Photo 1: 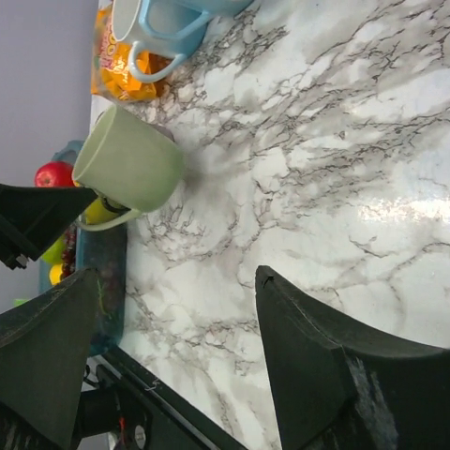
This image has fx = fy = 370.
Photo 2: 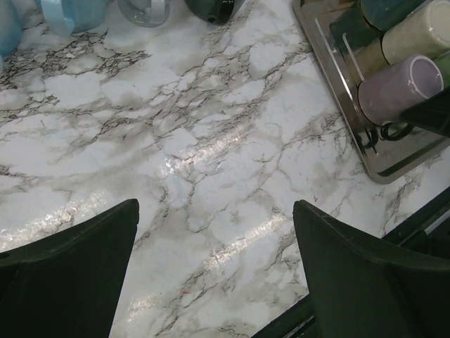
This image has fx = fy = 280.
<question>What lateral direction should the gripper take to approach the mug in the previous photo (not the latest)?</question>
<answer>left</answer>
